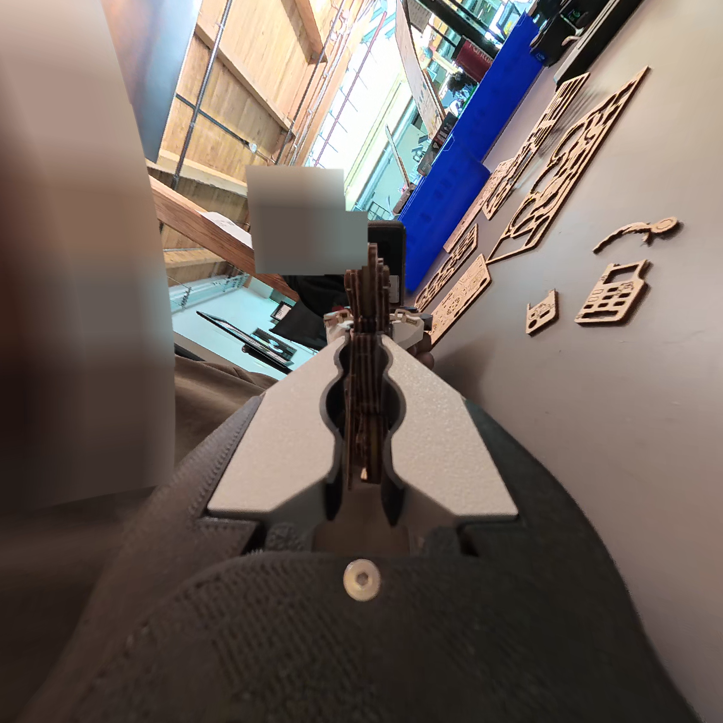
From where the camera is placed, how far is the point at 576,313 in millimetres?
177

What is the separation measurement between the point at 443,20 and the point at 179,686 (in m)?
1.944

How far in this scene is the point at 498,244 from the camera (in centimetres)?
34.8

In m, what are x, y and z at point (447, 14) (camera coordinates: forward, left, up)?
(1.289, -0.353, 1.412)

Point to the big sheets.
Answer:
(556, 166)

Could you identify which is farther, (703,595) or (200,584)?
(703,595)

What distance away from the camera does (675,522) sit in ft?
0.295

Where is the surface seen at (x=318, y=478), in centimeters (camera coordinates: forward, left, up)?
(7.0, 1.0, -2.7)

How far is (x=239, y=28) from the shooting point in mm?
3605

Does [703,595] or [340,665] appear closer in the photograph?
[340,665]

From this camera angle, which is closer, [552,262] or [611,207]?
[611,207]

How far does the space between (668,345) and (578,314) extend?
59 mm

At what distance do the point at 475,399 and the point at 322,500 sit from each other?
0.180m

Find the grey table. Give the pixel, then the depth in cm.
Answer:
(556, 435), 14.4 cm

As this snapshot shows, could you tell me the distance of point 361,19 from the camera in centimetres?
503.5

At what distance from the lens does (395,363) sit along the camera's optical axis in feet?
0.365

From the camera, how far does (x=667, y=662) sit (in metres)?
0.077

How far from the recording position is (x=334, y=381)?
10.2 centimetres

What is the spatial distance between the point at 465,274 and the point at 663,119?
8.34 inches
